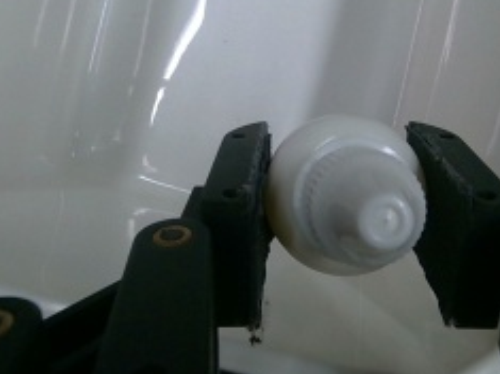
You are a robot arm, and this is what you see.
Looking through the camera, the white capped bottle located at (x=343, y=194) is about 8.3 centimeters away.
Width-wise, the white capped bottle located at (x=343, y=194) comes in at 2.9 centimeters.
